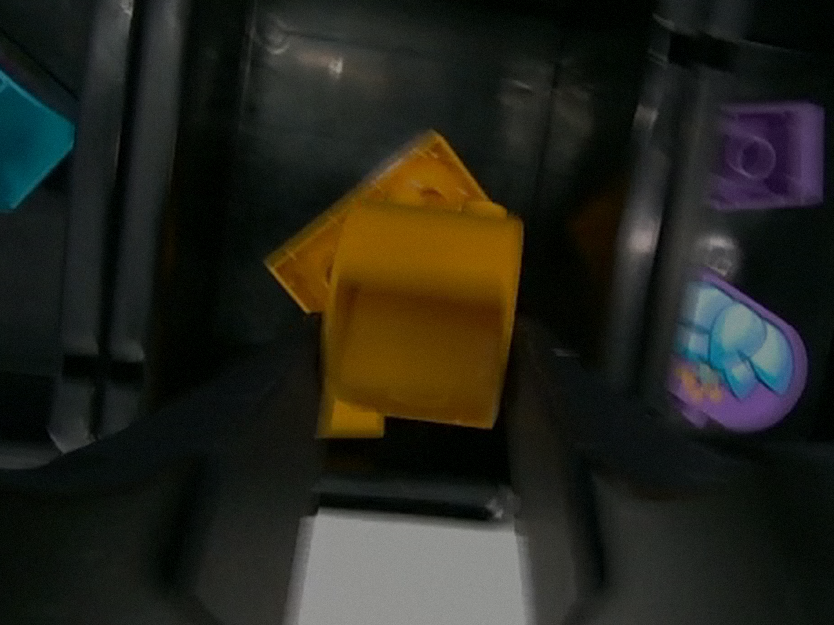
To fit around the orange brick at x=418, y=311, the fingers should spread 3.2 centimetres.
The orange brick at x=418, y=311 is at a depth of 12.7 centimetres.
